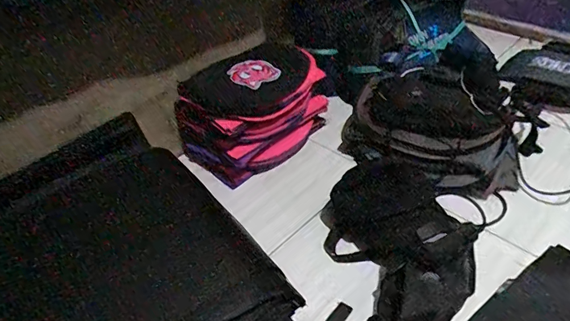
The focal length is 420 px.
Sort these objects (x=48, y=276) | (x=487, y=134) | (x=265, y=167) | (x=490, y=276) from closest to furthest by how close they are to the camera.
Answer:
(x=48, y=276) → (x=490, y=276) → (x=487, y=134) → (x=265, y=167)

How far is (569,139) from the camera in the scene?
966 mm

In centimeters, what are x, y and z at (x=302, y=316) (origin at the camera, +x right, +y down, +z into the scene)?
(2.8, 25.5, 69.4)

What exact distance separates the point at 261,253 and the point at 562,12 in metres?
1.223

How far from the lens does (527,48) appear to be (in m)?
1.297

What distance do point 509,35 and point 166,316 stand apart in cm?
131.4

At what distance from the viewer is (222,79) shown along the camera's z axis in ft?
3.270

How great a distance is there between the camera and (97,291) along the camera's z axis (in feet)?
1.386

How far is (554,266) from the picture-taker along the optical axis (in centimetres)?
71.4

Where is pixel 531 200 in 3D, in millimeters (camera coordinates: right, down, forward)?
(488, 80, 839)

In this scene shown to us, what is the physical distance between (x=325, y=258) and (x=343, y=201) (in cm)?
12.7

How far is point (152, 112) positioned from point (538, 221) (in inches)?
31.58

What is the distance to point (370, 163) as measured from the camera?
34.03 inches

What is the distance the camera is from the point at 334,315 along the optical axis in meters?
0.696

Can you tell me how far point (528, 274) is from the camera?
702mm

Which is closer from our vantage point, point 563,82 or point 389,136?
point 389,136

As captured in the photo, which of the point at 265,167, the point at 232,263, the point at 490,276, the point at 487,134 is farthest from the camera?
the point at 265,167

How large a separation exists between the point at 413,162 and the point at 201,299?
0.525 meters

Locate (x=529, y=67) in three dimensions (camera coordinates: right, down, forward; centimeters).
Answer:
(68.1, -25.9, 117.5)

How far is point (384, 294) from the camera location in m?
0.693

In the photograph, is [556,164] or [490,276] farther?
[556,164]

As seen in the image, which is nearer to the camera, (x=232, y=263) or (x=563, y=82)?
(x=232, y=263)

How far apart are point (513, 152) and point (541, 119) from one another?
0.619 ft
